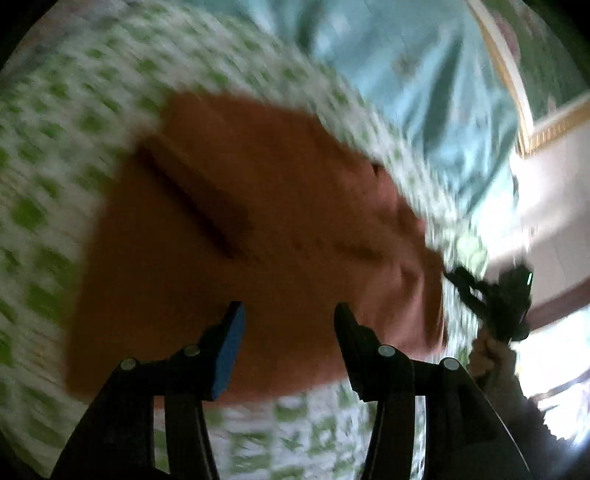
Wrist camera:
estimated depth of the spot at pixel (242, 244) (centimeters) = 16.8
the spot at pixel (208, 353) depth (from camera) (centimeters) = 7.6
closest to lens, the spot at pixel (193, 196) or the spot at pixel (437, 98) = spot at pixel (193, 196)
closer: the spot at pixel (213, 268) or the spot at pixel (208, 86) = spot at pixel (213, 268)
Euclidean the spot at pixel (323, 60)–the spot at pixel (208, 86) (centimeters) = 20.8
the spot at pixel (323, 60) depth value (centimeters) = 27.2
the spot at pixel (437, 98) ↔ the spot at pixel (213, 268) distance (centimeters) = 45.9
